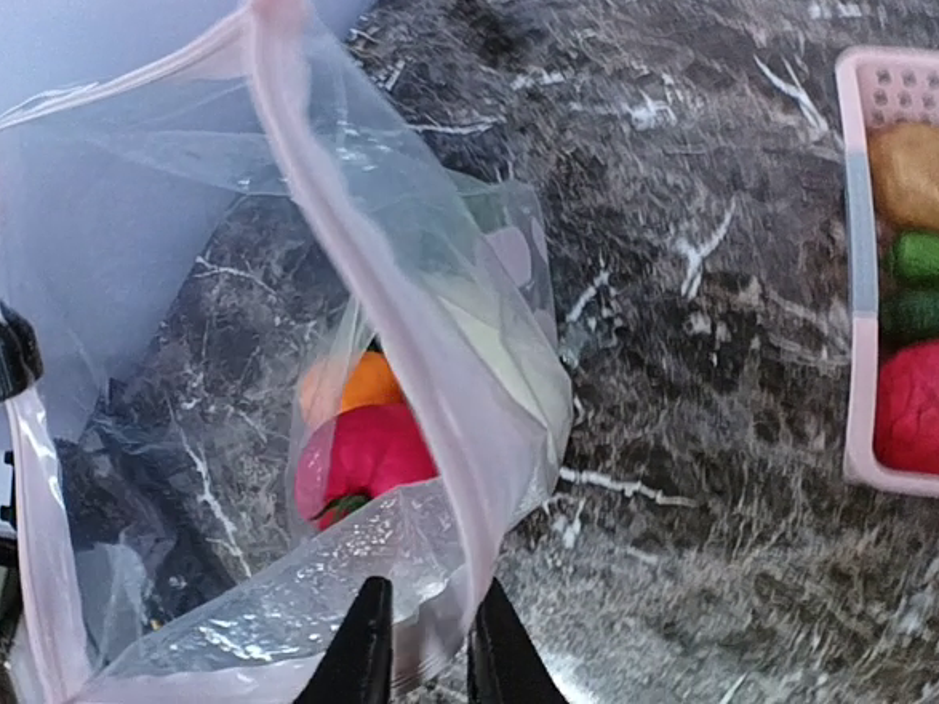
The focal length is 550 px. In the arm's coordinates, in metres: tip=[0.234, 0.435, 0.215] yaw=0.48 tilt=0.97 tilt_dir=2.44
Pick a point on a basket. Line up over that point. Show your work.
Basket: pixel (869, 76)
Where the gripper would land: (625, 559)
Gap right in the picture ≈ 0.185 m
Gap up in the picture ≈ 0.202 m
Picture right, in the arm's axes = (cos(yaw), sin(yaw)) = (cos(0.48), sin(0.48)) = (0.887, 0.462)
Picture up, in the arm's axes = (-sin(yaw), cos(yaw)) = (-0.462, 0.887)
Move = gap right · picture right + gap up · picture up = 0.185 · (0.887, 0.462) + 0.202 · (-0.462, 0.887) = (0.071, 0.265) m
Goal = tip + move = (0.234, 0.435) + (0.071, 0.265) = (0.305, 0.700) m
Distance to move = √(0.071² + 0.265²) = 0.274 m
Lined up before moving (within 0.02 m)? 0.274 ≥ 0.02, so no
